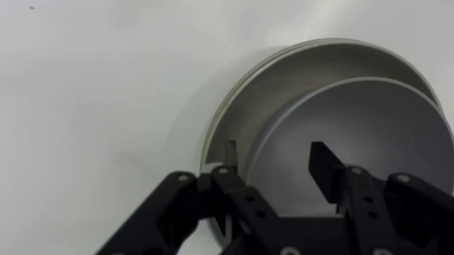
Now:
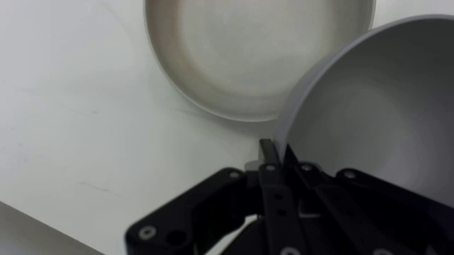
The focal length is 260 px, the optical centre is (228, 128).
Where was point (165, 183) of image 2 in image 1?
out of view
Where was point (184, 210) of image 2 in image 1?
on the gripper
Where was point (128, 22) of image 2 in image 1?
[157, 173]
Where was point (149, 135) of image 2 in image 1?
out of view
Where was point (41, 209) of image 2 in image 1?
out of view
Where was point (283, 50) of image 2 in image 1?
hidden
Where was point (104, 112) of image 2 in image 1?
out of view
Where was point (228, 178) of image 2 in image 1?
on the gripper
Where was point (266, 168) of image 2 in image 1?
on the gripper
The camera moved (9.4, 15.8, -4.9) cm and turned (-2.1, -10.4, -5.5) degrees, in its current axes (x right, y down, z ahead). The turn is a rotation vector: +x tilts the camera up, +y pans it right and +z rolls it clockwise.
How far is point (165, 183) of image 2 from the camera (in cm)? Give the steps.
In image 1: out of view, so can't triangulate
Estimated depth ≈ 37.0 cm
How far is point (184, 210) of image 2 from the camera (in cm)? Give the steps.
In image 1: it moves with the camera, so can't triangulate
Estimated depth ≈ 9.6 cm
